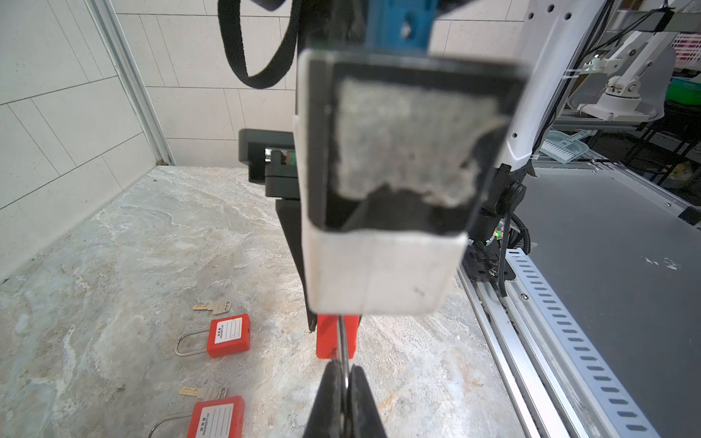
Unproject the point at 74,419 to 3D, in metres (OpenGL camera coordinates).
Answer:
(-0.274, -0.181, -0.252)

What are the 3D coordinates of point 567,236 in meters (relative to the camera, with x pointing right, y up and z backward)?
(0.442, -0.008, -0.471)

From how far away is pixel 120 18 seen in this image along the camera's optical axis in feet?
1.777

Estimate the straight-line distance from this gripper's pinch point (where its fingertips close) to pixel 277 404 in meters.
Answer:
0.220

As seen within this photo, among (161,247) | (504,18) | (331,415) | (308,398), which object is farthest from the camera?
(504,18)

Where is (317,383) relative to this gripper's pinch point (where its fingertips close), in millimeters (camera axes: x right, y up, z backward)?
(-23, -110, -186)

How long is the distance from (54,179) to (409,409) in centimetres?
70.7

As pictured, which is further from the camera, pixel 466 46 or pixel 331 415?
pixel 466 46

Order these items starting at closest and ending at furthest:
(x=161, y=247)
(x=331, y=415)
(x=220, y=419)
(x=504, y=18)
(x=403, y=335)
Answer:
(x=331, y=415)
(x=220, y=419)
(x=403, y=335)
(x=161, y=247)
(x=504, y=18)

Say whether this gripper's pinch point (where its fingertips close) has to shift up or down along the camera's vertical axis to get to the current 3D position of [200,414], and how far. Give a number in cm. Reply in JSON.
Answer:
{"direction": "down", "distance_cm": 11.6}

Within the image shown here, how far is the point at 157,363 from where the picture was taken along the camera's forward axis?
0.966 feet

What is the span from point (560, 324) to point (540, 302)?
0.034 metres

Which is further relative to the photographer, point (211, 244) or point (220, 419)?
point (211, 244)

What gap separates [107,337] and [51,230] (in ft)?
1.033

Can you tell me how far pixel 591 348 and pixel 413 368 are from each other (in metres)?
0.233

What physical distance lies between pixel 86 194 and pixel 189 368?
0.489m

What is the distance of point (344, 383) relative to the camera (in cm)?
8.3

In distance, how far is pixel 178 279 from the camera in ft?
1.273

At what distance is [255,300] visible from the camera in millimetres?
362

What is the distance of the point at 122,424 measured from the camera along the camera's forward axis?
0.820 feet

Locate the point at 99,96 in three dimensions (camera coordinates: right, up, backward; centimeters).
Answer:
(-52.9, 28.4, -54.3)

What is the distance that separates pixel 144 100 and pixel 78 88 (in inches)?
5.48

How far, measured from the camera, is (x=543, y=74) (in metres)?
0.288

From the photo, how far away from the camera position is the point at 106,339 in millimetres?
316

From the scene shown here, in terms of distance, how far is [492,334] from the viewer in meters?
0.327

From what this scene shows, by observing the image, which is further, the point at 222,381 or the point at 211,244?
the point at 211,244

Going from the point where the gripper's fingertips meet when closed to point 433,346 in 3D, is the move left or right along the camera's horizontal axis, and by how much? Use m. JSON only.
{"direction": "right", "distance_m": 0.124}
